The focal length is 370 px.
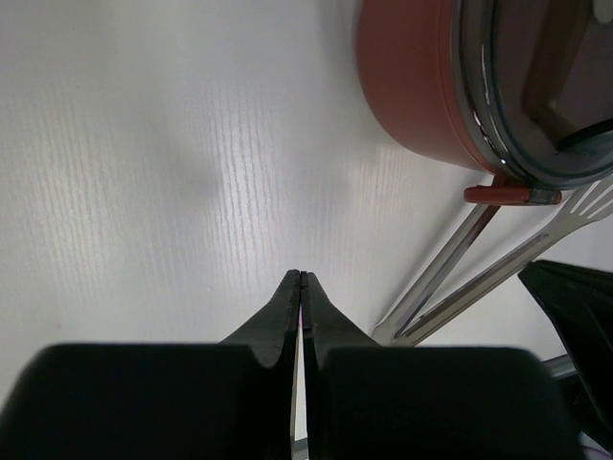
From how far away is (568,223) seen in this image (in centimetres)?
33.7

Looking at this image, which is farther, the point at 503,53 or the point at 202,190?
the point at 202,190

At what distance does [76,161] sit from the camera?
0.197 meters

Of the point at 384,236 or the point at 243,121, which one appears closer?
the point at 243,121

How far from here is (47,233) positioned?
0.203 m

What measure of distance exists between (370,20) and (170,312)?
21.2 centimetres

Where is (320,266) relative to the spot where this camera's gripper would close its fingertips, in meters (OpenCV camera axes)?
(0.011, 0.005, 0.124)

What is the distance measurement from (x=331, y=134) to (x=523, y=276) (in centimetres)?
13.9

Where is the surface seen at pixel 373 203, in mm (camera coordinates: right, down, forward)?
(47, -22, 271)

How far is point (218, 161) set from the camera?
8.79 inches

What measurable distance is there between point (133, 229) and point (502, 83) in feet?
0.659

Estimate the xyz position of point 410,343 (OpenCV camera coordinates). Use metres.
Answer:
(0.087, 0.093, 0.315)

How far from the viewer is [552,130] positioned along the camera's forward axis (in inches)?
6.25

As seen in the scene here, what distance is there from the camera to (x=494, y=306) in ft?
1.178

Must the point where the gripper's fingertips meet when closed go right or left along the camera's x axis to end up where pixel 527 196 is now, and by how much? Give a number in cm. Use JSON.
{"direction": "right", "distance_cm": 10.5}

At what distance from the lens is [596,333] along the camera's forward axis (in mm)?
165

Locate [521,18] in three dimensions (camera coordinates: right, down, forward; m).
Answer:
(0.080, -0.080, 0.137)

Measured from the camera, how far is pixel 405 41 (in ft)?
0.561

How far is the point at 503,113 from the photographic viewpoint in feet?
0.480

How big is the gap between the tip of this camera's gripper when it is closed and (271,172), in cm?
10.7

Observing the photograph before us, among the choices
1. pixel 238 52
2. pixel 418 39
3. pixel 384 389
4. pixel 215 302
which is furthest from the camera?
pixel 215 302

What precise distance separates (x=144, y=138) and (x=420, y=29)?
15.0 centimetres

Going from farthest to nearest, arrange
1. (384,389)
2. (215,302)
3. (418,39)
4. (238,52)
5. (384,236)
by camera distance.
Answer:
(384,236), (215,302), (238,52), (418,39), (384,389)

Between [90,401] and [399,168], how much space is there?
0.260 metres

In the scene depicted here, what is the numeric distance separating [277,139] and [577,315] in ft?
0.601

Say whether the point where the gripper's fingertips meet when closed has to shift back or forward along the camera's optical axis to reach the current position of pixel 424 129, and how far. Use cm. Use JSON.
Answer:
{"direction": "forward", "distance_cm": 3.7}
